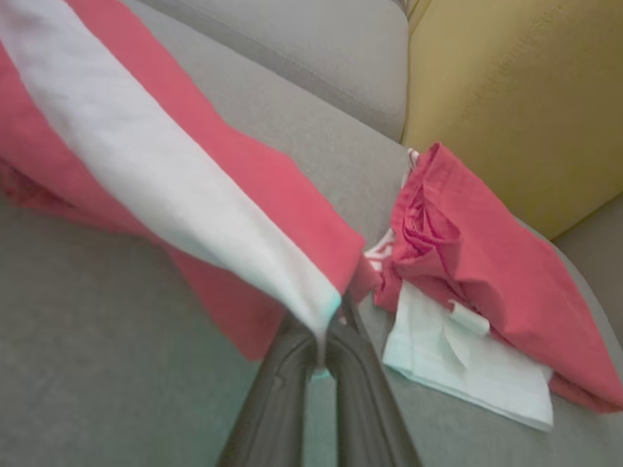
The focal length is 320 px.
What's the camera depth reading for the spot at (466, 58) (inches)? Answer: 19.9
Work out whether the spot at (91, 305) or the spot at (568, 106) is the more distant one. Answer: spot at (568, 106)
Which is nearer in depth, the spot at (425, 426) or the spot at (459, 136)? Answer: spot at (425, 426)
From this vantage point, how far off is the spot at (509, 65) (inches)? Answer: 16.6
